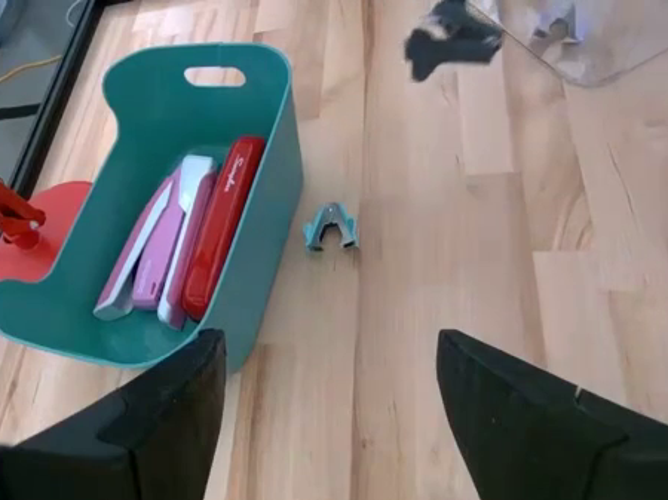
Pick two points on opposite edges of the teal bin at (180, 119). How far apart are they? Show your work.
Real span ≈ 28.8 cm
Edges: (106, 364), (205, 44)
Apparent span = √((205 - 106)² + (364 - 44)²) = 335 px
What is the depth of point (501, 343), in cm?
35.6
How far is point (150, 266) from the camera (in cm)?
42.4
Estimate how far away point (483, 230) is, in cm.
39.9
